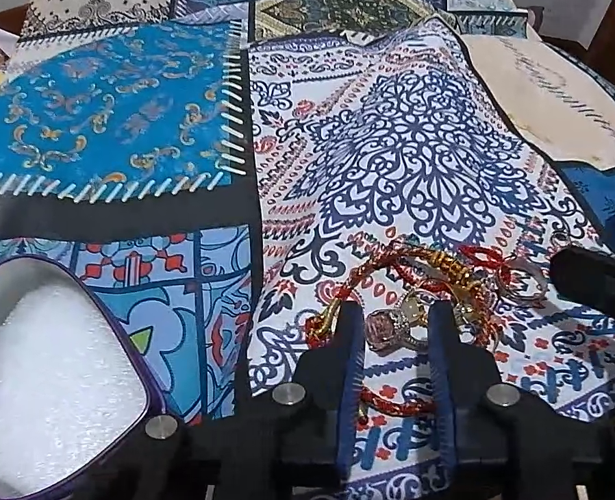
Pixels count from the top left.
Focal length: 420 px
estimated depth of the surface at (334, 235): 15.8 centimeters
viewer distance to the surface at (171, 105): 25.0 centimeters
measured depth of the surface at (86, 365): 13.5 centimeters
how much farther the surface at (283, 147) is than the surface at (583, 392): 13.3 centimeters
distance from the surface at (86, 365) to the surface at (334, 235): 10.7 centimeters
